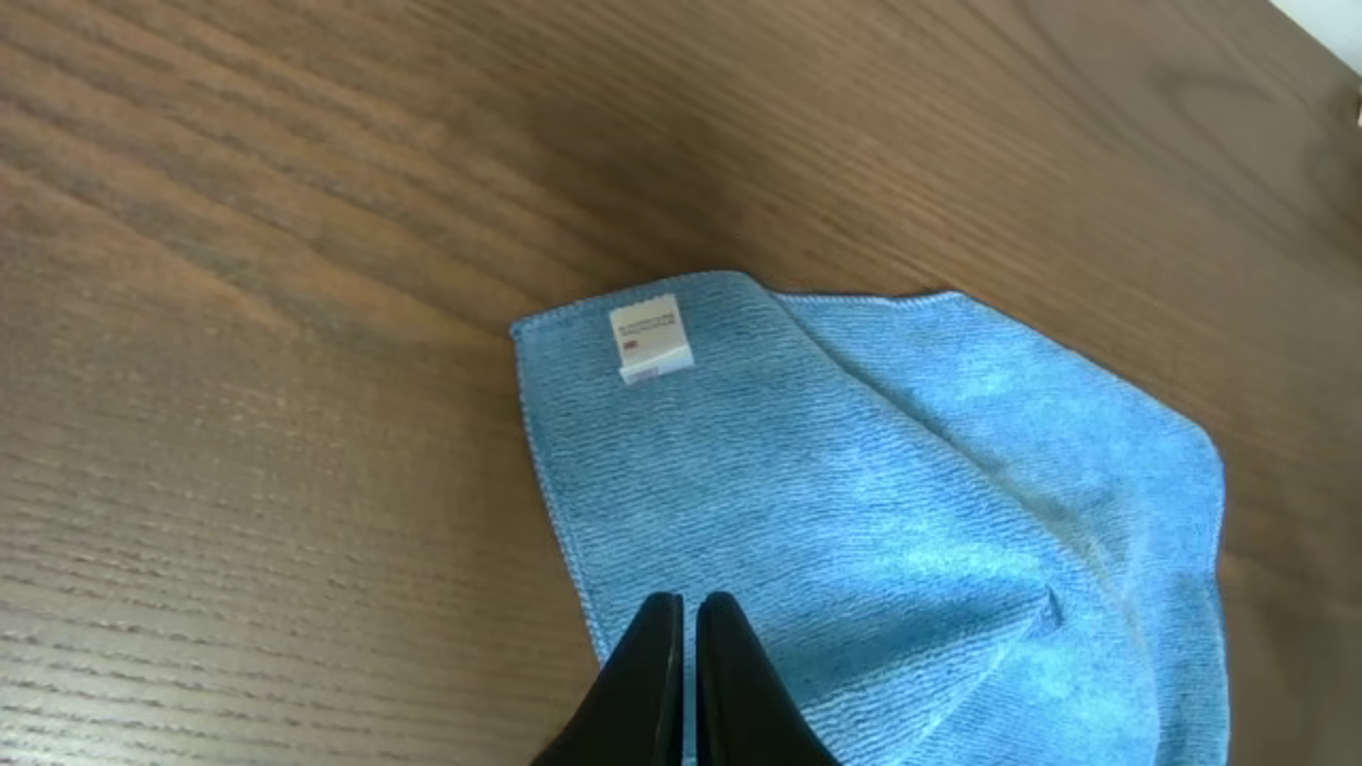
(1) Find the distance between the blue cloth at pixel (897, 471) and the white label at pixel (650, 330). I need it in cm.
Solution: The Euclidean distance from the blue cloth at pixel (897, 471) to the white label at pixel (650, 330) measures 8.8 cm.
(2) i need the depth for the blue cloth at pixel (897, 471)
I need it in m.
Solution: The estimated depth of the blue cloth at pixel (897, 471) from the camera is 0.215 m.
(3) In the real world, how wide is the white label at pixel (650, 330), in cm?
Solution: The real-world width of the white label at pixel (650, 330) is close to 2.1 cm.
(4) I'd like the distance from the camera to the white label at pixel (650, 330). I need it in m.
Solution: Measured from the camera, the white label at pixel (650, 330) is 0.208 m away.
